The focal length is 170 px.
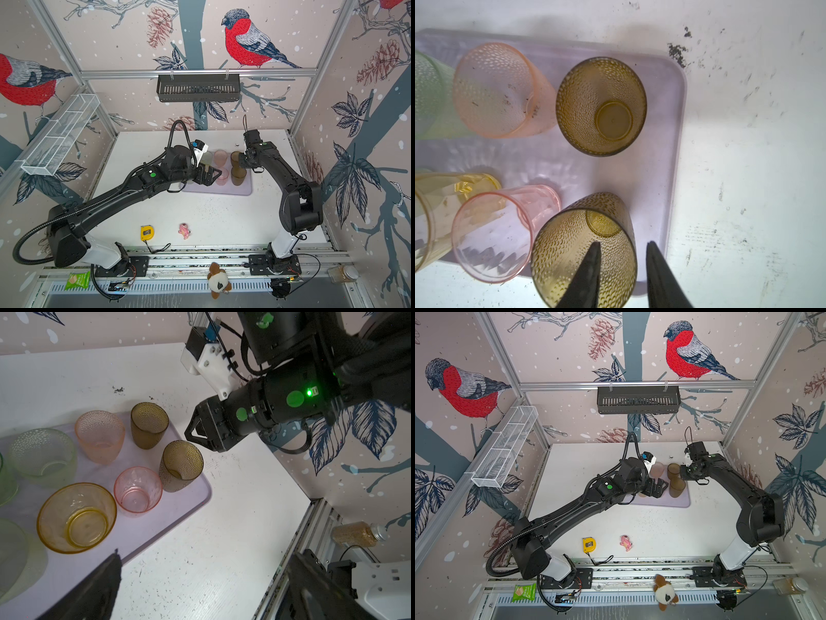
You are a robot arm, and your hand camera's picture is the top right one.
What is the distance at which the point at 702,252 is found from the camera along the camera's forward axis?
214mm

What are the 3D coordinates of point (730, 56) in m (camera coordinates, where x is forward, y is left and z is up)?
(0.202, -0.131, 0.109)

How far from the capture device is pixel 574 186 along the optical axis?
223 millimetres

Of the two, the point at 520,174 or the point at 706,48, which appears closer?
the point at 706,48

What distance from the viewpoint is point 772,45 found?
19.7cm

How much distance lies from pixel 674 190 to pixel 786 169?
5.21 inches

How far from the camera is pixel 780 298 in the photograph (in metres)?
0.208

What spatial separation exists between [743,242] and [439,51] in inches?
17.77

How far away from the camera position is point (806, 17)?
0.193 m

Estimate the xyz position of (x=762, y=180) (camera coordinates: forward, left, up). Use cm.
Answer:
(20.4, -17.0, -3.0)

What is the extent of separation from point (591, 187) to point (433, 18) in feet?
0.979

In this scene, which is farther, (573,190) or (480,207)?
(573,190)

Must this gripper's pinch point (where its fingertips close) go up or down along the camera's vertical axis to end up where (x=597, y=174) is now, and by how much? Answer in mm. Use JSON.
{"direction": "up", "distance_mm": 25}

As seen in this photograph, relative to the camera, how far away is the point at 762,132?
0.662 ft

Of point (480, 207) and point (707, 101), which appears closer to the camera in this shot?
point (480, 207)

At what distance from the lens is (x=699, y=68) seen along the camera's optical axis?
0.674 ft

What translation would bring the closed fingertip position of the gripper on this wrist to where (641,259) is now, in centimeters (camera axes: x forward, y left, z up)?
(12.3, -2.6, -7.4)

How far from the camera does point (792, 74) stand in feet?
0.644

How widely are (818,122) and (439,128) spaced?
39.4 centimetres

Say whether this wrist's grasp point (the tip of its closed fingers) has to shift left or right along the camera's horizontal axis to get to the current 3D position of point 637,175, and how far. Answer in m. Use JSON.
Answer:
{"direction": "right", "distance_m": 0.020}

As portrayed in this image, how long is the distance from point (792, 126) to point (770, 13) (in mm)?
126

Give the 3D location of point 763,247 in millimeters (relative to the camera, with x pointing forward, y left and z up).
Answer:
(208, -173, -105)

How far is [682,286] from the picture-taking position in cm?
21.8

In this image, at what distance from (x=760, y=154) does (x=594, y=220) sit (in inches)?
8.48

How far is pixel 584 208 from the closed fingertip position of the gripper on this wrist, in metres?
0.040
